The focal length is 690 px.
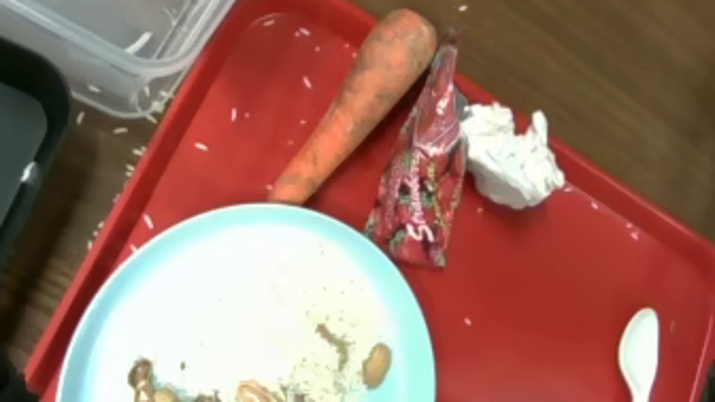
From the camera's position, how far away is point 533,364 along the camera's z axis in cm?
42.5

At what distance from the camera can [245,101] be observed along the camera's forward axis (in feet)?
1.191

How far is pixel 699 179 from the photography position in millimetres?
503

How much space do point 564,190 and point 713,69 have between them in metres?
0.185

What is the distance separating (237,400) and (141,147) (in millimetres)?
131

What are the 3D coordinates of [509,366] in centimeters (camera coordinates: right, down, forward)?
(9.1, 9.9, 41.8)

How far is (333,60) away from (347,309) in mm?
137

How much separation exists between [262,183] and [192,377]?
10.1cm

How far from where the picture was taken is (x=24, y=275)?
0.315m

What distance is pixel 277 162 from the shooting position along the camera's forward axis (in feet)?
1.206

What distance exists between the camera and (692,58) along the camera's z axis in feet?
1.676

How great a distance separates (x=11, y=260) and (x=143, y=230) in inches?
2.30

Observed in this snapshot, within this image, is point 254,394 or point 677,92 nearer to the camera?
point 254,394

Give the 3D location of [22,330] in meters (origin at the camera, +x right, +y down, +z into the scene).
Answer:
(-0.150, 0.058, 0.313)

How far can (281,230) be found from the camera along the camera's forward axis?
353mm

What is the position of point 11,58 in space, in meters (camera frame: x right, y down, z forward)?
(-0.151, -0.062, 0.298)

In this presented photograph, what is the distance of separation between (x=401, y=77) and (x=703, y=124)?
28.1 cm

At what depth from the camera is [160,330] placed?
1.086ft

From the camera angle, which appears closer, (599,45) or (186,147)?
(186,147)

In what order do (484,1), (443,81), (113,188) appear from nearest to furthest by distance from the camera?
1. (113,188)
2. (443,81)
3. (484,1)

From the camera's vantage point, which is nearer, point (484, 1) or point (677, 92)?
point (484, 1)

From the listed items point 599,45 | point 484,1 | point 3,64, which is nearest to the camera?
point 3,64

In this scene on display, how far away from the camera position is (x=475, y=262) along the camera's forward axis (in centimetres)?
41.3
